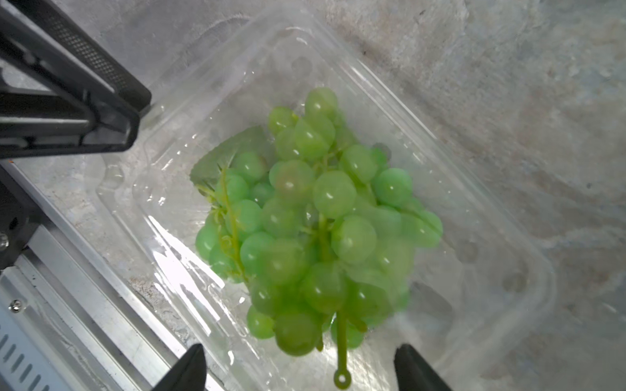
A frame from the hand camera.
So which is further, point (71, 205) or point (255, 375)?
Point (71, 205)

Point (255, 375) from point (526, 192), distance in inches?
About 8.6 in

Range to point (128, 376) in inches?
About 8.0 in

